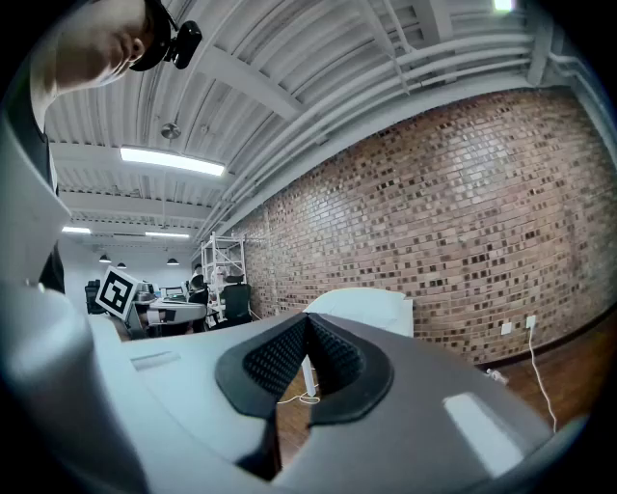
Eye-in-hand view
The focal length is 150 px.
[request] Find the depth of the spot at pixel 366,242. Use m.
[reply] 1.291
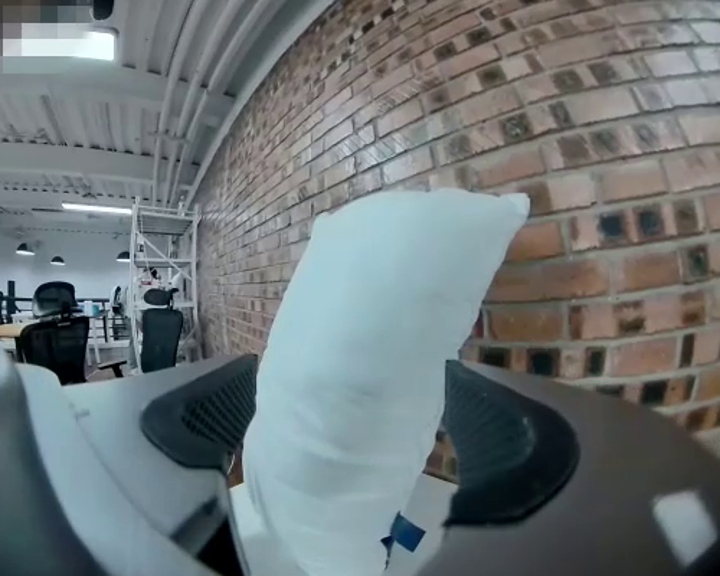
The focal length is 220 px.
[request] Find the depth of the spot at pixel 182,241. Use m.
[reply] 2.281
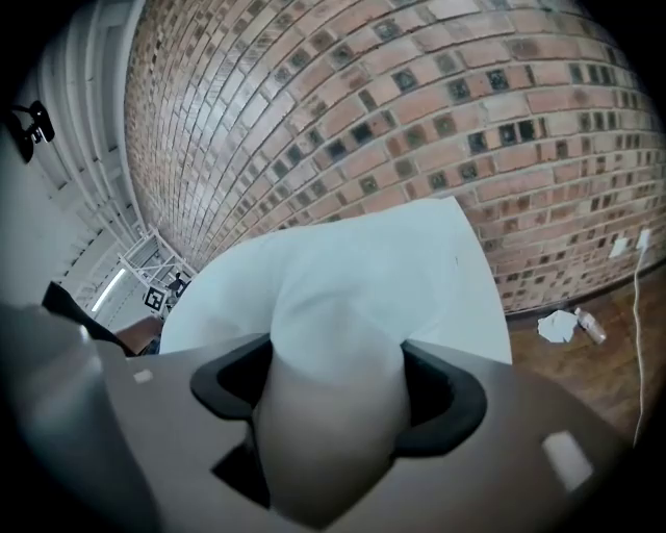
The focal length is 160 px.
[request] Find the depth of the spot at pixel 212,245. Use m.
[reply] 1.005
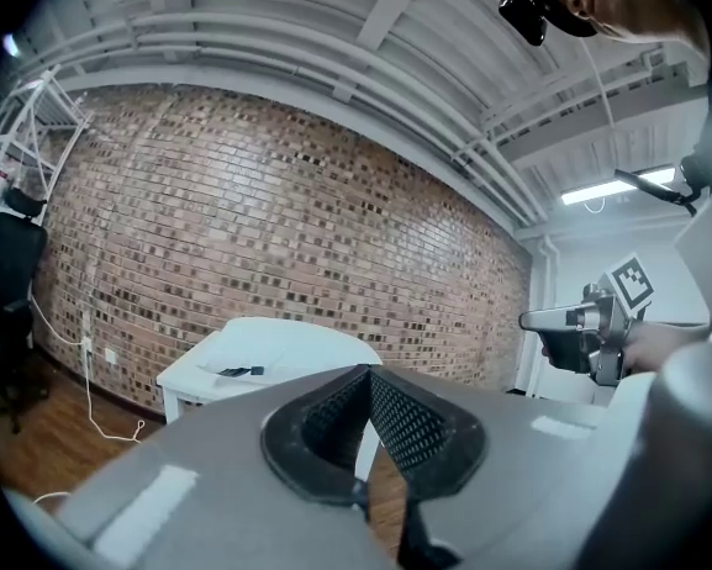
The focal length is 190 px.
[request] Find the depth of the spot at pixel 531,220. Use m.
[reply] 1.902
